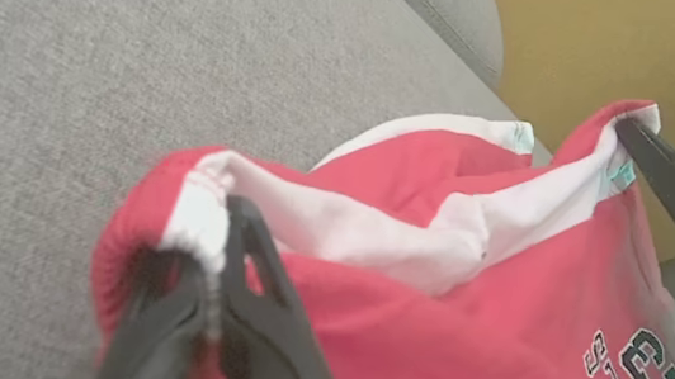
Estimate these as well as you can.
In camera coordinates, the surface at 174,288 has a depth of 8.1 centimetres.
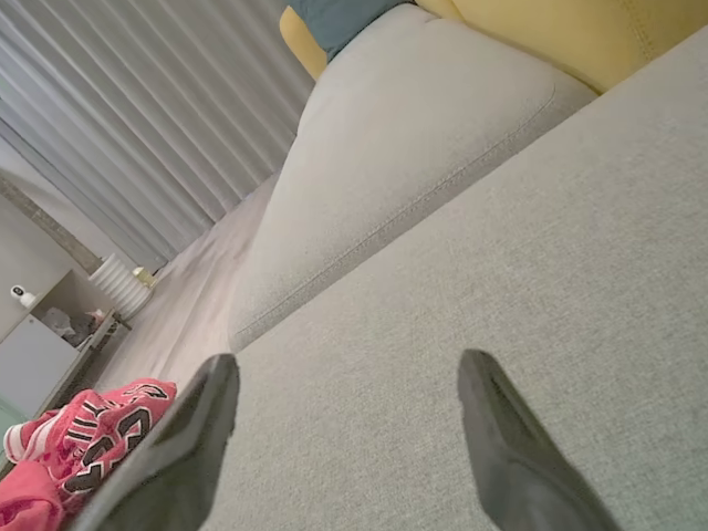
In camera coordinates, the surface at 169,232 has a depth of 414.9 centimetres.
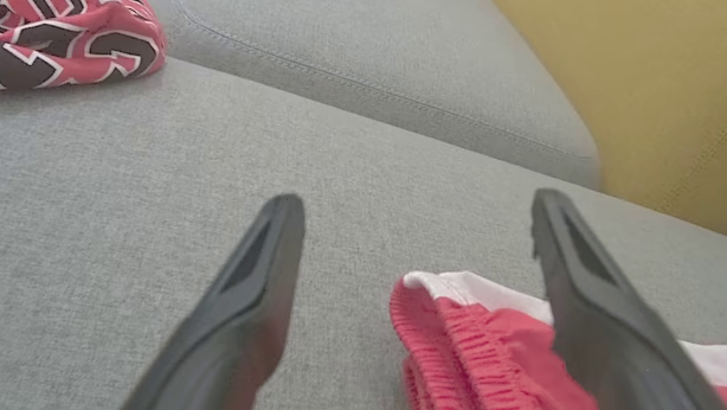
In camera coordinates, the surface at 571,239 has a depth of 9.0 centimetres.
